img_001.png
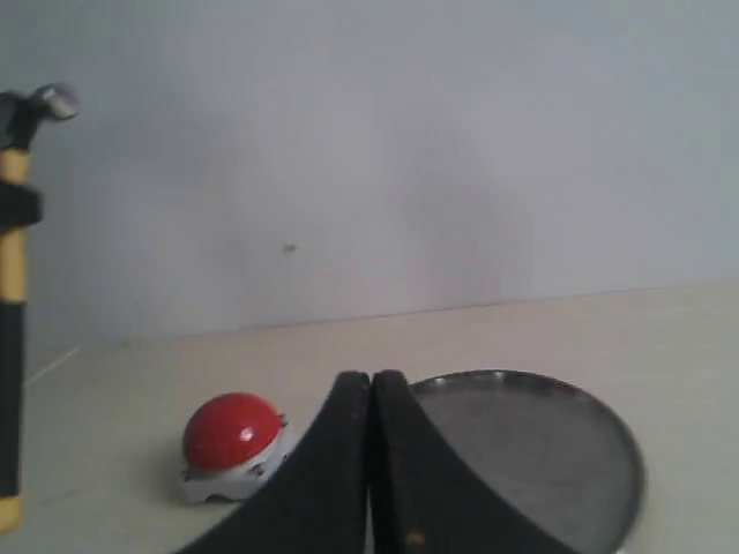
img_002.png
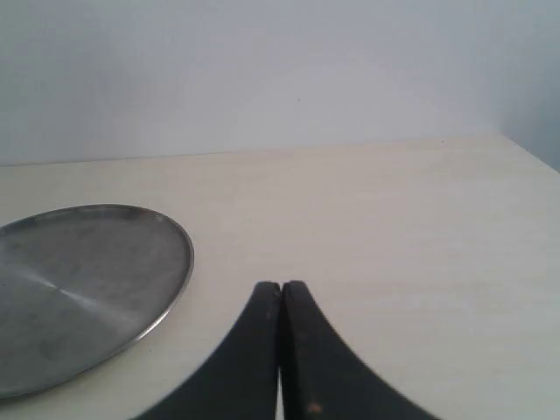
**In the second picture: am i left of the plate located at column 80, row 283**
no

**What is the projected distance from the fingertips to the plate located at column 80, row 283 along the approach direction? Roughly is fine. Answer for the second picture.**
Approx. 0.30 metres.

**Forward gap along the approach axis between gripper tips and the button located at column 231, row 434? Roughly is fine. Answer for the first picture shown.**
About 0.31 metres.

